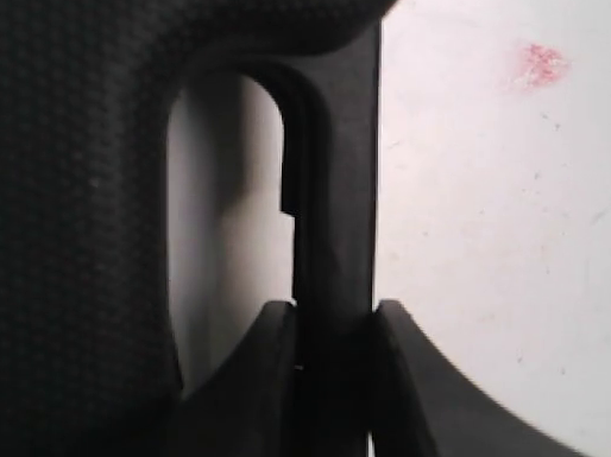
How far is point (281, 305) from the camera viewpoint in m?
0.114

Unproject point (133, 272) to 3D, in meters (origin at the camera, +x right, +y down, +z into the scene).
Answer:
(-0.021, 0.005, 0.071)

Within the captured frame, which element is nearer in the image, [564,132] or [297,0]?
[297,0]

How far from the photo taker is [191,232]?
137 mm

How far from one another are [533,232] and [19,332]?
0.144m

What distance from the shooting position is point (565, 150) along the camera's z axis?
17.0 centimetres

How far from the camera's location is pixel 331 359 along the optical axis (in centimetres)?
10.5

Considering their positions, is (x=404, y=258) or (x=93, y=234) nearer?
(x=93, y=234)

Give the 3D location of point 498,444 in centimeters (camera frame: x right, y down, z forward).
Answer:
(2.2, 2.5, 6.7)

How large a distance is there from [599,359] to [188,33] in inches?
6.87

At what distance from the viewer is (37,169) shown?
0.213 ft

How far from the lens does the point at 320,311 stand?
4.10 inches

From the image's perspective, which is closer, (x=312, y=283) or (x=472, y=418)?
(x=472, y=418)

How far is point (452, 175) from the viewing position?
0.159 meters

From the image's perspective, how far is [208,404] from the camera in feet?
0.257

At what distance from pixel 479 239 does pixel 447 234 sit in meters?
0.011

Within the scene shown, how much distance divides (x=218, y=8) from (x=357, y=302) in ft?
0.185

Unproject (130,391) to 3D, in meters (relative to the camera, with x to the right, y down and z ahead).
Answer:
(-0.021, 0.020, 0.073)

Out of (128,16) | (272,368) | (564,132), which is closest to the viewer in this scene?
(128,16)

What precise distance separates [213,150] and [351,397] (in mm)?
64

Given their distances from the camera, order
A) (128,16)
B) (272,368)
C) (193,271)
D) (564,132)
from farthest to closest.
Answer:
(564,132), (193,271), (272,368), (128,16)

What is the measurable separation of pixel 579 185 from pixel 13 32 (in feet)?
0.521

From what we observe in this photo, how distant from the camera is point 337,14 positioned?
0.255 feet
